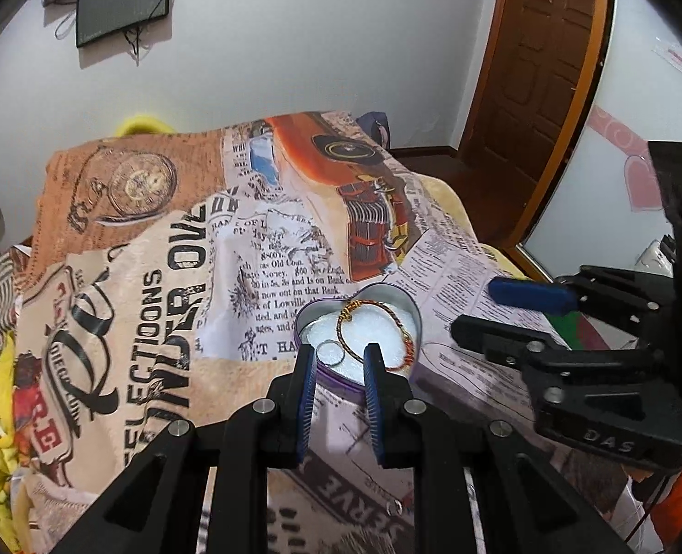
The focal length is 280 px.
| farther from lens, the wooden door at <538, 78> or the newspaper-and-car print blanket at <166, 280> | The wooden door. |
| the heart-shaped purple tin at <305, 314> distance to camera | 0.218m. |
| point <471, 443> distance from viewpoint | 0.063m. |
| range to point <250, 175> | 0.452m. |
